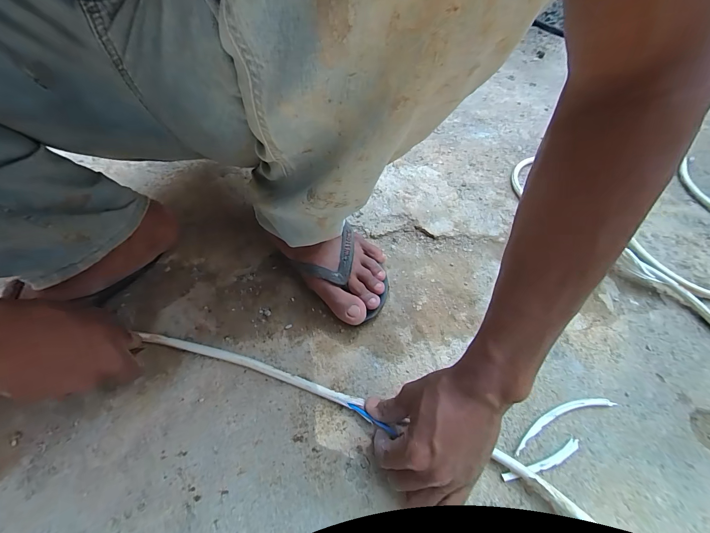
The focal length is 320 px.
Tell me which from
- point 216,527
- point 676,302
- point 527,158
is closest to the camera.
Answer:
point 216,527

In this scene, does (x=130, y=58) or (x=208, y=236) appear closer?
(x=130, y=58)

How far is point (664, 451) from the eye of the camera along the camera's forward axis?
341 mm

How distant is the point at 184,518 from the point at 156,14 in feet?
1.36

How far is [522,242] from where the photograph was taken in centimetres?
23.9

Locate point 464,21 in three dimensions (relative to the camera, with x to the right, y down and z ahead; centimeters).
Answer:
(3.6, -8.0, 10.3)

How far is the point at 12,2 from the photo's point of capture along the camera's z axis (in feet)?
0.72

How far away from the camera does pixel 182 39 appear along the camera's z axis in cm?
19.8

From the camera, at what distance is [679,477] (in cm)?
32.8

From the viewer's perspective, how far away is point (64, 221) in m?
0.32

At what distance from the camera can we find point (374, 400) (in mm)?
348

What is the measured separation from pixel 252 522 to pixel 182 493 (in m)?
0.08

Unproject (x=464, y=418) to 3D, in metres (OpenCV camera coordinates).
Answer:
(0.091, 0.126, 0.264)

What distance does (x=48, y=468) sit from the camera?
1.052ft

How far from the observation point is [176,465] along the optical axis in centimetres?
32.4

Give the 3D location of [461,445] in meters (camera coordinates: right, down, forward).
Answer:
(0.087, 0.146, 0.260)

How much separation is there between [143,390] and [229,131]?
0.995 ft

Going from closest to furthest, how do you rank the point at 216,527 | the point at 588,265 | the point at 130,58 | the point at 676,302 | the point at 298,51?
the point at 298,51, the point at 588,265, the point at 130,58, the point at 216,527, the point at 676,302

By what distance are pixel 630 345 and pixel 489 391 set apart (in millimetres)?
285

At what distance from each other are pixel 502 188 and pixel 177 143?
1.720 ft

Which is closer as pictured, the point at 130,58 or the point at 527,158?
the point at 130,58

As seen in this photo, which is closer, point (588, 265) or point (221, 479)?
point (588, 265)

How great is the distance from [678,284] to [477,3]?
0.56m
